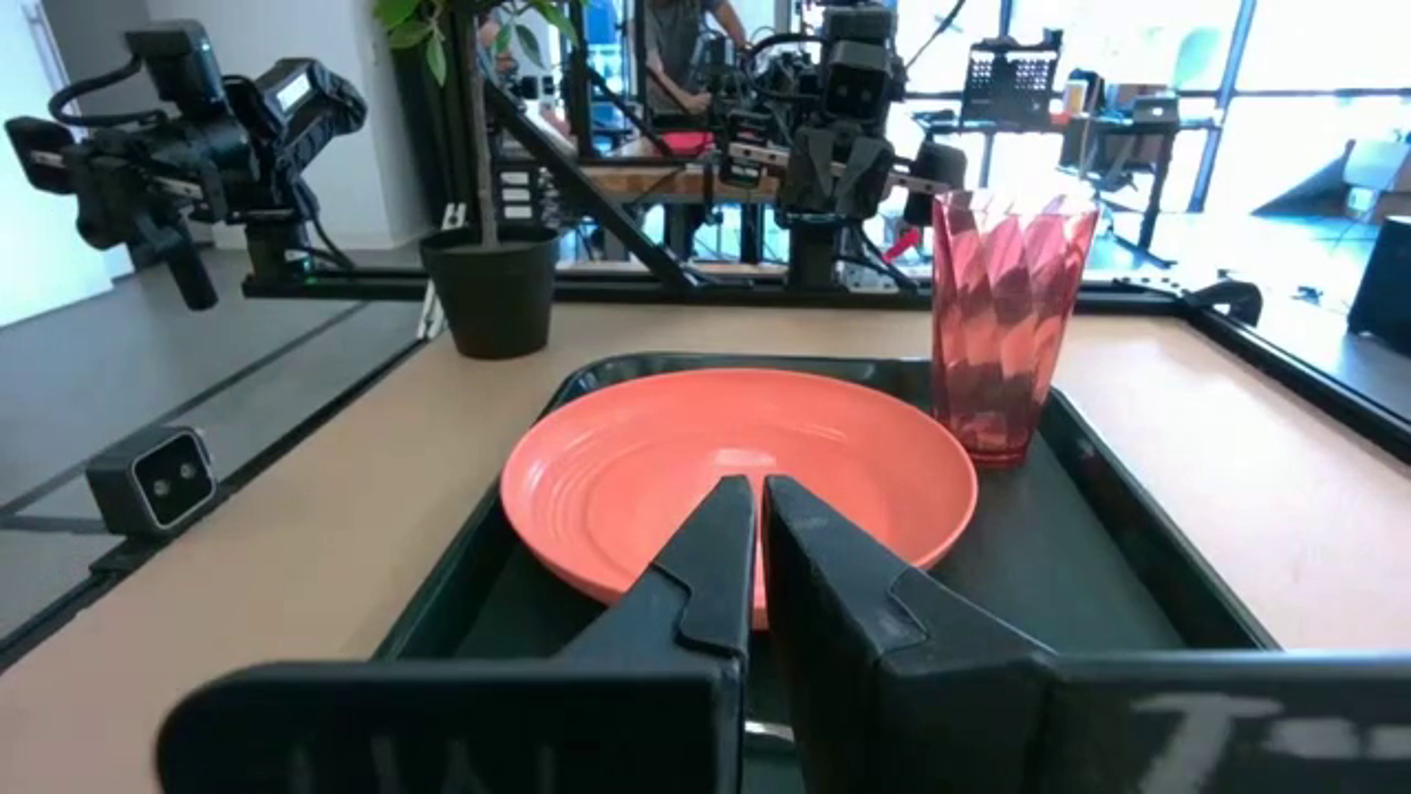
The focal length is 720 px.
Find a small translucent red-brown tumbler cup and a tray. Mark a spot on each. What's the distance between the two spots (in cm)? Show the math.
Small translucent red-brown tumbler cup: at (1010, 239), depth ≈ 40.4 cm
Tray: at (1074, 561), depth ≈ 36.7 cm
Difference across the image ≈ 17.5 cm
Depth difference = 40.4 - 36.7 = 3.7 cm
Straight-line distance = √(difference across the image² + depth difference²) = √(17.5² + 3.7²) = 17.9 cm
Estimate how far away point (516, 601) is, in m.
0.348
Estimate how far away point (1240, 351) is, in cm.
63.8
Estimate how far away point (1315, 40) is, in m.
4.231
